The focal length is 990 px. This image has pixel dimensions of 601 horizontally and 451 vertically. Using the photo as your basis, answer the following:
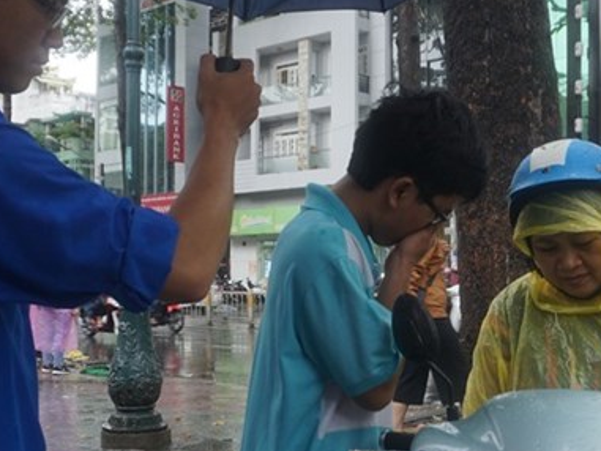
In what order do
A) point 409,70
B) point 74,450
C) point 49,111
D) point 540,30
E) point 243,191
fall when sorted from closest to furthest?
point 540,30 < point 74,450 < point 409,70 < point 243,191 < point 49,111

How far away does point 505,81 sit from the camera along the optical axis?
4.68 meters

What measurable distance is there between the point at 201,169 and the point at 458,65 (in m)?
3.59

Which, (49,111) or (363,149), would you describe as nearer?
(363,149)

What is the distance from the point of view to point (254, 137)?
35.8 meters

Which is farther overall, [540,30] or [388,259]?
[540,30]

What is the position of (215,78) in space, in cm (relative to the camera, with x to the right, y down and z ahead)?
(-13, -24, 165)

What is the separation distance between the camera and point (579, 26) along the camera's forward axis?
27.9 m

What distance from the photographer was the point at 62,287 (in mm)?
1284

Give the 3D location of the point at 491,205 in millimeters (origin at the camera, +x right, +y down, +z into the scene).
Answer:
(975, -103, 4995)

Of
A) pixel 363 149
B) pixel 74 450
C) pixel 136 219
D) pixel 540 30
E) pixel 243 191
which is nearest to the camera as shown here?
pixel 136 219

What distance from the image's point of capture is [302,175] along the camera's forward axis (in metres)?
33.1

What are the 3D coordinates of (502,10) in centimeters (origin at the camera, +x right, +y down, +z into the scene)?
(96, -102, 466)

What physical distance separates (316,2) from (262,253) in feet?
108

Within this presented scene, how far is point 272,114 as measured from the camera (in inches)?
1374

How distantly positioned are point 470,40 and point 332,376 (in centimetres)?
329

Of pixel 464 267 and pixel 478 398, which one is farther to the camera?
pixel 464 267

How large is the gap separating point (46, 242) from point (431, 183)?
2.76 feet

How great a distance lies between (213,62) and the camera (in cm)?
169

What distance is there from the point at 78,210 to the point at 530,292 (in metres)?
1.14

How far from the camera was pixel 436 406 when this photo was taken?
8.89m

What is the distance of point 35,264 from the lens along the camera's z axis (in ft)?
4.15

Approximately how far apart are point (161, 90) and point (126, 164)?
29.7 m
